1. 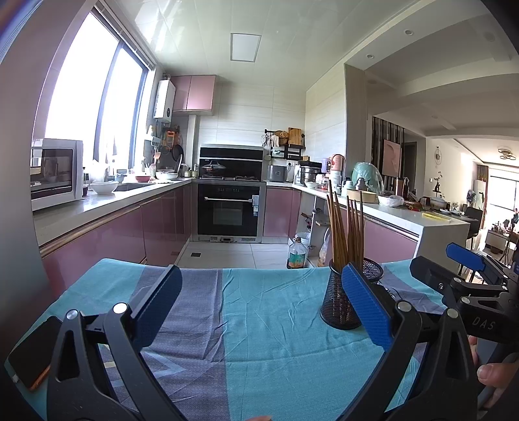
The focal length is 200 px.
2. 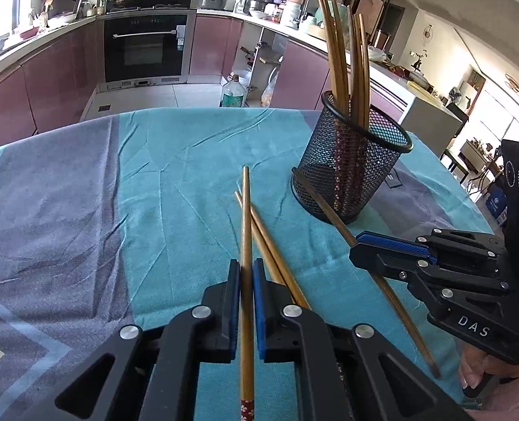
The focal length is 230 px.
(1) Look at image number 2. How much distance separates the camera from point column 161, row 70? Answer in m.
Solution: 1.79
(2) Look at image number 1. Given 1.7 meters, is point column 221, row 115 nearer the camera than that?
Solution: No
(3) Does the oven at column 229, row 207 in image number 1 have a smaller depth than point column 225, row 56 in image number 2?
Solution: No
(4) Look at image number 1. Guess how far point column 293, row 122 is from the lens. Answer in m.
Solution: 2.85
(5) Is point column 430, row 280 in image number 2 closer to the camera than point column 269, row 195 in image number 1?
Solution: Yes
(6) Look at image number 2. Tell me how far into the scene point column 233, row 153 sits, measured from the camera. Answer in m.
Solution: 0.24
